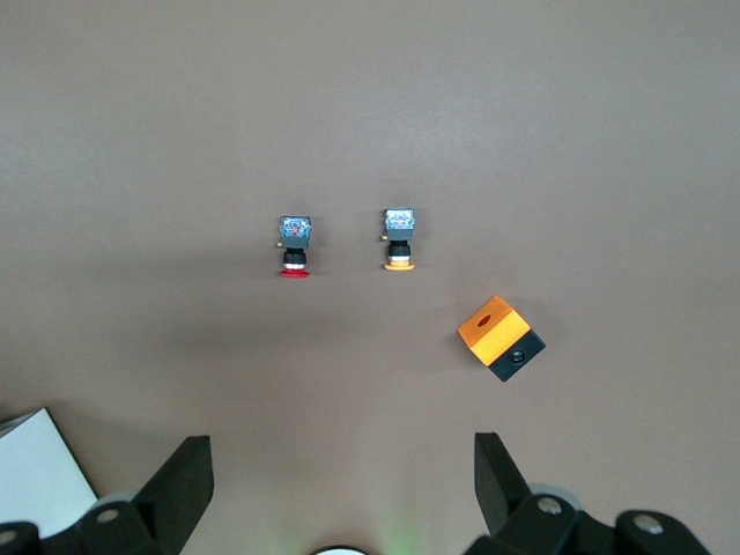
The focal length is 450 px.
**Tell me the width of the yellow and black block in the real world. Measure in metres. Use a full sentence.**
Side to side, the width of the yellow and black block is about 0.089 metres.

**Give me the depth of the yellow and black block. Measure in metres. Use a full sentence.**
The range from the camera to the yellow and black block is 0.542 metres.

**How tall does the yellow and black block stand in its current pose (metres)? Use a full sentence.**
The yellow and black block stands 0.078 metres high.

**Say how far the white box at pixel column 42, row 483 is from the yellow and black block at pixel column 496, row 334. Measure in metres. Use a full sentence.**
The distance from the white box at pixel column 42, row 483 to the yellow and black block at pixel column 496, row 334 is 0.609 metres.

